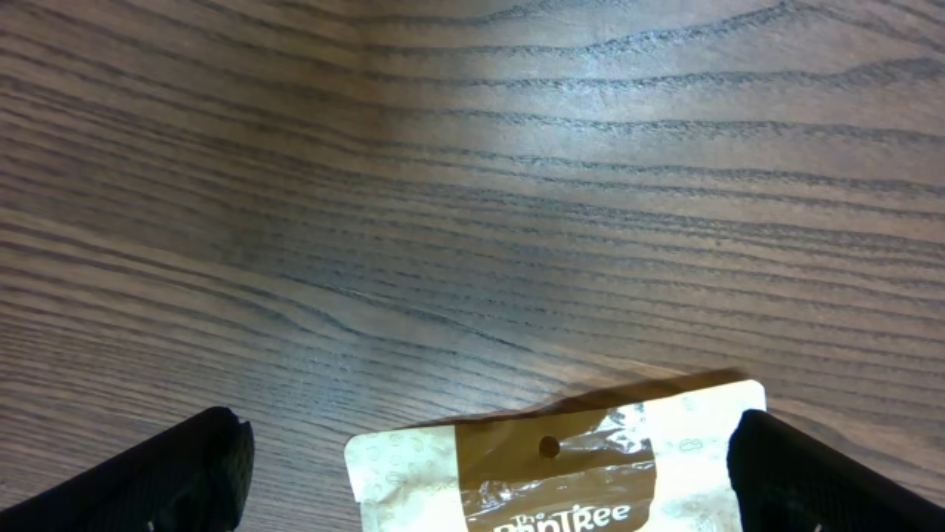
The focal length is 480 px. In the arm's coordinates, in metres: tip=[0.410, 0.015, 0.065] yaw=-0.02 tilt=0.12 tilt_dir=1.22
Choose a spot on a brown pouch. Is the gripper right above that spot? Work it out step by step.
Brown pouch: pixel (617, 470)
Going straight down, the gripper lands at: (463, 296)
Gap right in the picture ≈ 0.055 m
Gap up in the picture ≈ -0.062 m
Picture right, in the arm's axes = (cos(yaw), sin(yaw)) = (cos(-0.02), sin(-0.02)) = (1.000, -0.020)
Picture up, in the arm's axes = (-sin(yaw), cos(yaw)) = (0.020, 1.000)
Move = gap right × picture right + gap up × picture up = 0.055 × (1.000, -0.020) + (-0.062) × (0.020, 1.000) = (0.054, -0.063) m
Goal = tip + move = (0.410, 0.015) + (0.054, -0.063) = (0.464, -0.048) m
Distance to move = √(0.054² + (-0.063)²) = 0.083 m
Lined up (within 0.02 m)? 0.083 ≥ 0.02, so no
